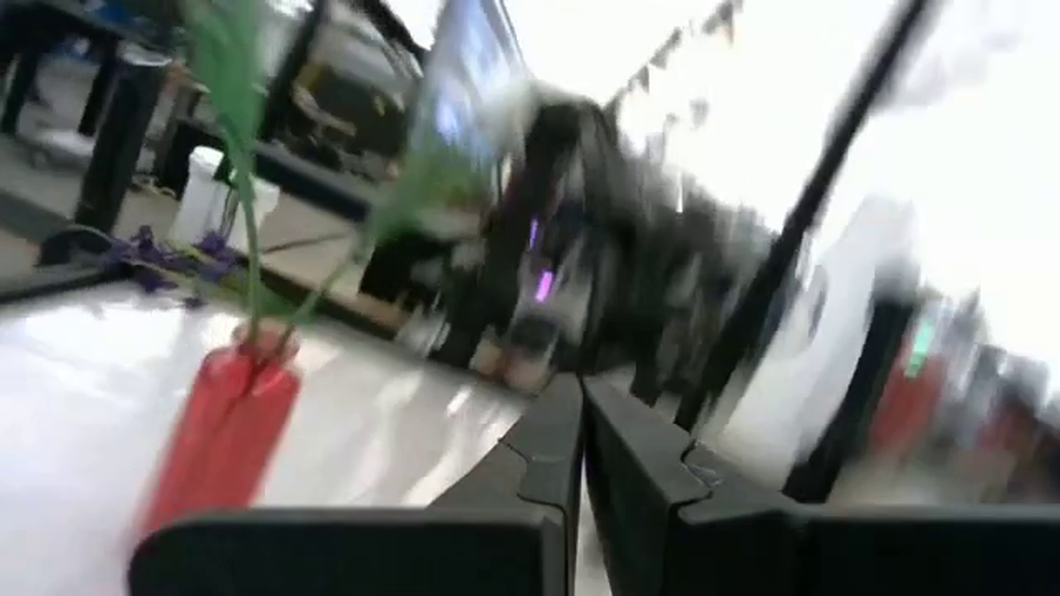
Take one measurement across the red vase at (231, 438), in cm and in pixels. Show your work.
Actual span ~ 5.3 cm
Edges: (181, 418), (271, 454)
Apparent span = sqrt((271 - 181)**2 + (454 - 418)**2) = 97 px
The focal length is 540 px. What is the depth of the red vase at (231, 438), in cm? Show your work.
Depth = focal length * actual span / apparent span = 540 * 5.3 / 97 = 29.5 cm
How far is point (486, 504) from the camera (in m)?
0.058
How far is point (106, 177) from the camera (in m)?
2.140
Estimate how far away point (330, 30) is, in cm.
107.9
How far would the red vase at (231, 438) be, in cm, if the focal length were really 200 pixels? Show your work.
Depth = focal length * actual span / apparent span = 200 * 5.3 / 97 = 10.9 cm
